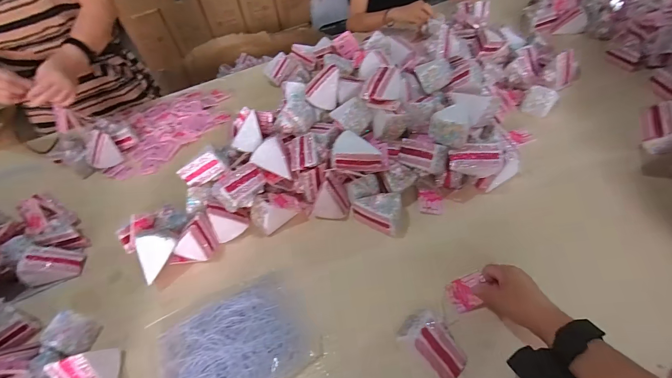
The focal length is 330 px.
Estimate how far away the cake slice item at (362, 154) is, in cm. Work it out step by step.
Edge pixels: (330, 157), (387, 157)
Physical span ≈ 10.7 cm
Apparent span = 387 − 330 = 57 px
Depth = focal length × physical span ÷ apparent span = 330 × 10.7 ÷ 57 = 61.9 cm
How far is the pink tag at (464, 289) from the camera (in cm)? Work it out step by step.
Edge pixels: (447, 291), (485, 280)
Physical span ≈ 6.0 cm
Apparent span = √((485 − 447)² + (291 − 280)²) = 40 px
Depth = focal length × physical span ÷ apparent span = 330 × 6.0 ÷ 40 = 49.5 cm
